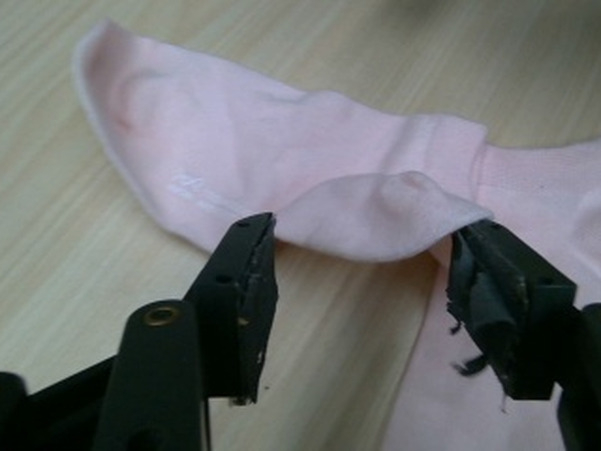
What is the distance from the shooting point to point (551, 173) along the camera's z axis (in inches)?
5.83

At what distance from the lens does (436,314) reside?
0.441 feet

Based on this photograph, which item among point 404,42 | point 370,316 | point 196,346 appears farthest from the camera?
point 404,42

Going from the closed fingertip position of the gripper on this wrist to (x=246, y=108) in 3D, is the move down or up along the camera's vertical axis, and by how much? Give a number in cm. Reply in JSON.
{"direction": "up", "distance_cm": 5.4}

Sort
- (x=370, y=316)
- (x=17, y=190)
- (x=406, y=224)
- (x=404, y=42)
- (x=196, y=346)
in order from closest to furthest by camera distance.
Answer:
(x=196, y=346) < (x=406, y=224) < (x=370, y=316) < (x=17, y=190) < (x=404, y=42)

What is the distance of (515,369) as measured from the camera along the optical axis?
0.234 ft

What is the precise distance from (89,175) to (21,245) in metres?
0.03

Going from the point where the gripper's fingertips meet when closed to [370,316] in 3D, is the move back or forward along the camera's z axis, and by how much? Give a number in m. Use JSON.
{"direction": "forward", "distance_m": 0.024}

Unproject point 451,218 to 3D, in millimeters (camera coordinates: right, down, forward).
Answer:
(35, -1, 91)

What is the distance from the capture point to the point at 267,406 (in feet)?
0.42

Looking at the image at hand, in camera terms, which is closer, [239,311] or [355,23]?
[239,311]

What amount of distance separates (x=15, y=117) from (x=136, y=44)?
58 millimetres

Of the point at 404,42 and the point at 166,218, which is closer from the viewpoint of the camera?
the point at 166,218

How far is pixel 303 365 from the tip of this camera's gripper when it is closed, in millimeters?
45

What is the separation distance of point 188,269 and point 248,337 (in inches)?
3.04

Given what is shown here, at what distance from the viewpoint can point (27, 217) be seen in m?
0.16

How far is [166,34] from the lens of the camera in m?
0.19

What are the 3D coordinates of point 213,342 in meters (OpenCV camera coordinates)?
(-0.015, 0.021, 0.073)

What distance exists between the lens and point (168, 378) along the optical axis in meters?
0.06

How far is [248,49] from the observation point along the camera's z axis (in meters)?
0.18

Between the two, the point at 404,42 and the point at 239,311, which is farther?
the point at 404,42

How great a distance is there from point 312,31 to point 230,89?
0.05 m

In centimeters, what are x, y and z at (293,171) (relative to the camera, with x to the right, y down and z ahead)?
(-0.2, -1.9, 14.9)

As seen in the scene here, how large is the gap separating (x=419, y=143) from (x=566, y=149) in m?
0.06

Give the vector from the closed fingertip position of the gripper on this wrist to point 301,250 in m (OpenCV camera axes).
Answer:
(-0.017, 0.002, 0.034)

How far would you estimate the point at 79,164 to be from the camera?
0.544ft

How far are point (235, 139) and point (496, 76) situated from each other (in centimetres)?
11.7
